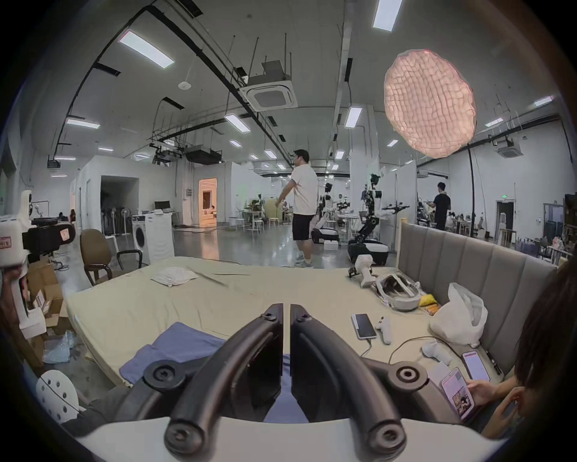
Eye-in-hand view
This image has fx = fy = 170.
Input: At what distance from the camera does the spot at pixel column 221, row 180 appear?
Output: approximately 713.1 cm
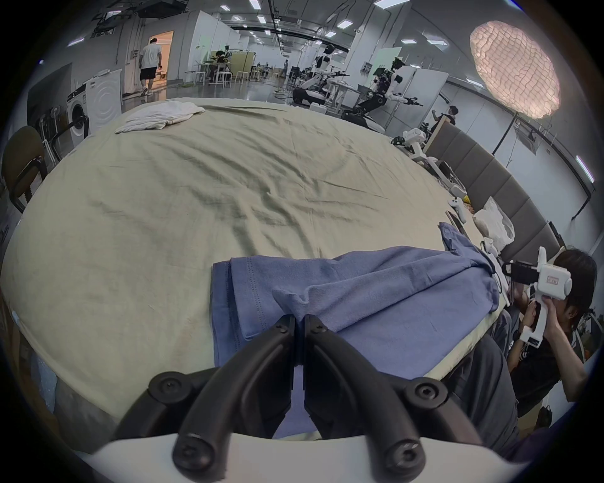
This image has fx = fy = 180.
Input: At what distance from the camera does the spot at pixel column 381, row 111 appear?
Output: approximately 295.8 cm
